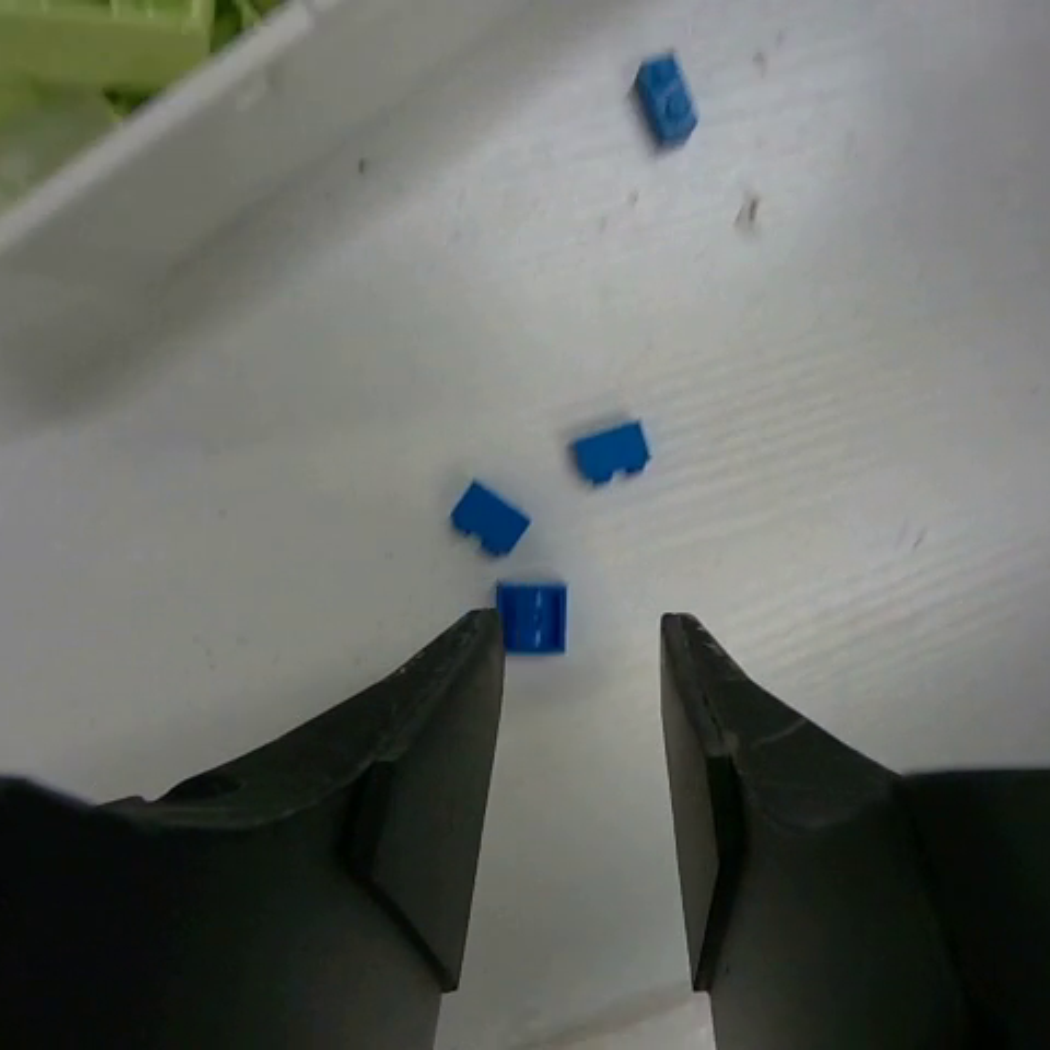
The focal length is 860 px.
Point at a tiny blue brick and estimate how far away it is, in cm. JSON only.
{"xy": [661, 92], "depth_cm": 18.4}
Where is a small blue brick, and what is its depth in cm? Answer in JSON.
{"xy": [482, 515], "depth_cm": 18.9}
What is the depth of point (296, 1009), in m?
0.063
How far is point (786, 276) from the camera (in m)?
0.201
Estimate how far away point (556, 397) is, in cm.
19.5
